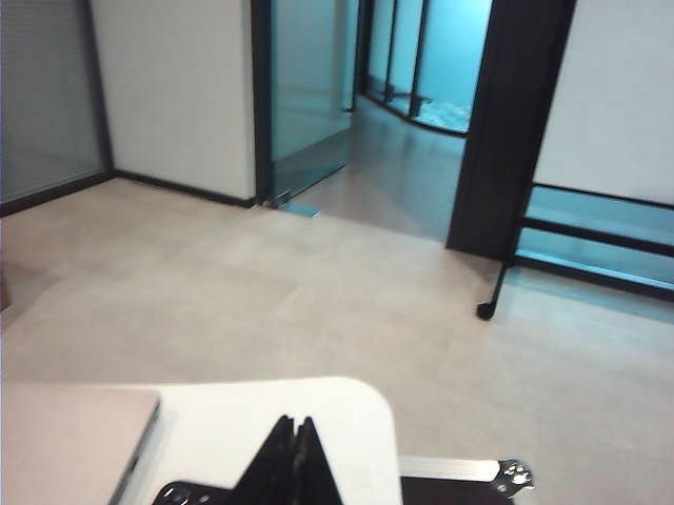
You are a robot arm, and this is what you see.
Report the depth value at point 198,20.
approximately 7.5 ft

Tell me the distance from the camera to point 88,153.
approximately 9.1 ft

Camera-wise, point 299,266 or point 484,453, which is closer?
point 484,453

the depth at point 363,119?
approximately 16.0 ft

Is point 350,343 out past 11 ft from the camera? (Y/N)
N

